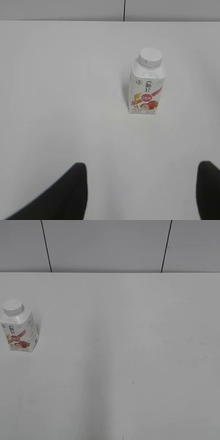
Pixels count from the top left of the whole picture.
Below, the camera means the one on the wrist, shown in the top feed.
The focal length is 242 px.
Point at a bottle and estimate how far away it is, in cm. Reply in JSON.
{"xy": [146, 91], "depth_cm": 42.0}
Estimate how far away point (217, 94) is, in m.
0.526
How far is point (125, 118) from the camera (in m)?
0.457
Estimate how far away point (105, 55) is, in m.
0.582
